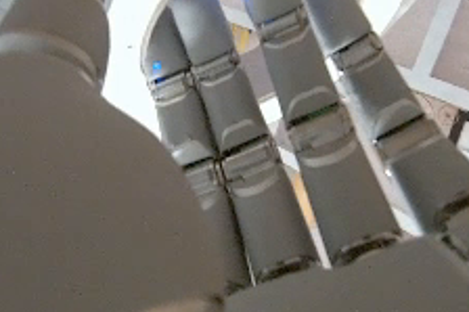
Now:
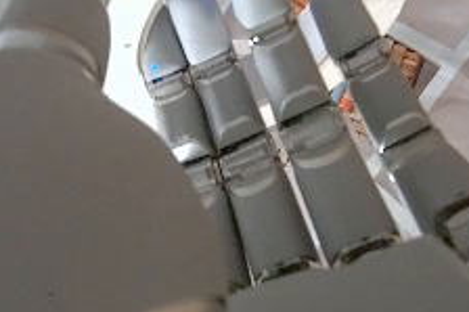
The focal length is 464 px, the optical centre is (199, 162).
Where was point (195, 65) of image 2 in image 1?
moved
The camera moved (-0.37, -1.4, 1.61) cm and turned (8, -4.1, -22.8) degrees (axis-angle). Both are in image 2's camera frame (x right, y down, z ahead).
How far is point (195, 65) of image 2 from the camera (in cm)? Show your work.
In image 1: it moved, so can't triangulate
Depth ≈ 13.3 cm
